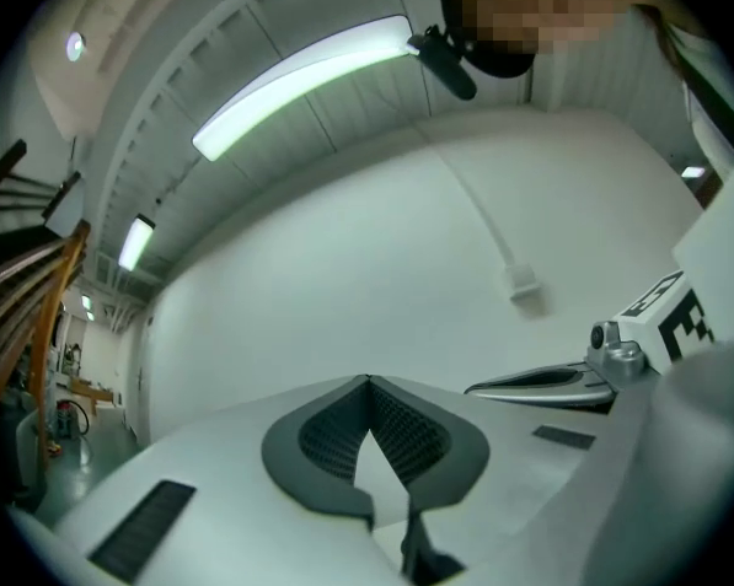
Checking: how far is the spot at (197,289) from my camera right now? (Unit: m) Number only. 1.243
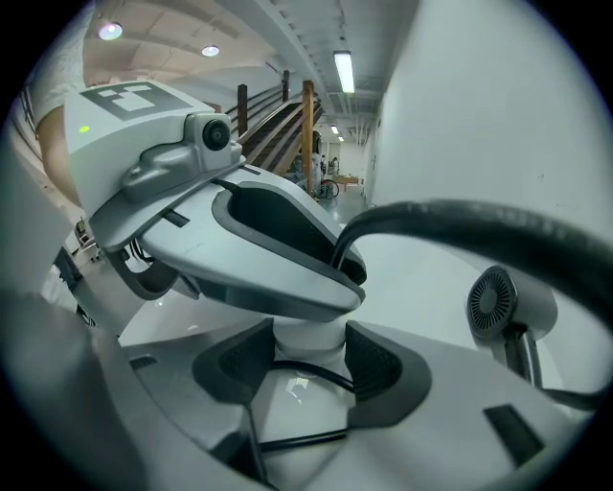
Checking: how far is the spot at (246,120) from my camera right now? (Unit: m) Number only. 2.272
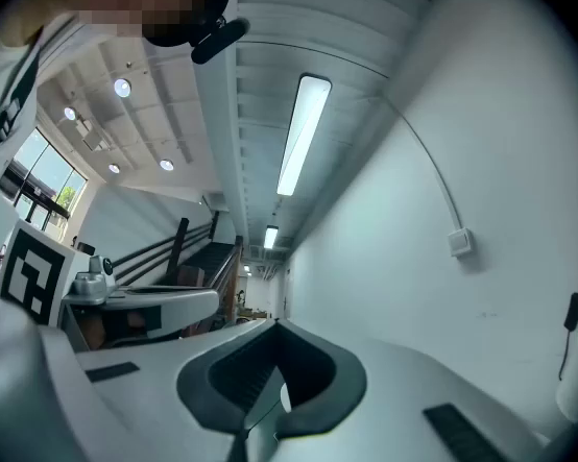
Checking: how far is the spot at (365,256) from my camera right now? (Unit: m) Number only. 1.108
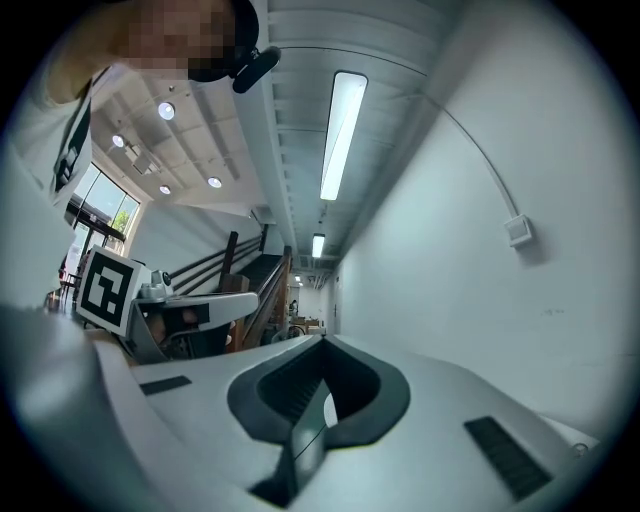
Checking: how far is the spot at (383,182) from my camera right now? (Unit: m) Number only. 1.502
